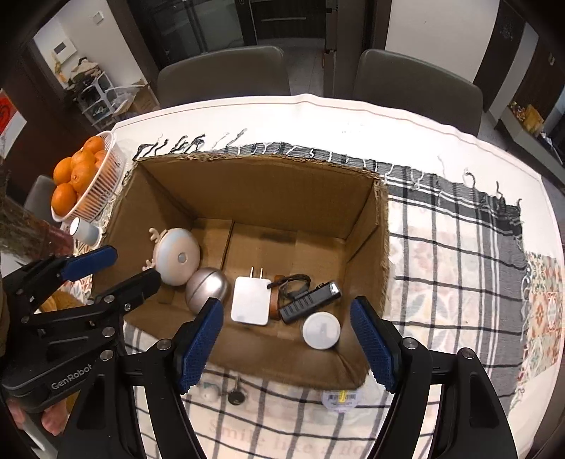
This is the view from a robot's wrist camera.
d(the white plug charger near (250, 300), the white round jar near (320, 331)) = 9 centimeters
the white plug charger near (250, 300) camera range = 25 centimeters
the point at (462, 149) camera depth = 33 centimeters
the white round jar near (320, 331) distance from lens = 21 centimeters
distance from the point at (444, 179) to the key near (236, 392) = 48 centimeters
distance between the round cream night light near (177, 260) and the round labelled lid near (341, 399) = 25 centimeters
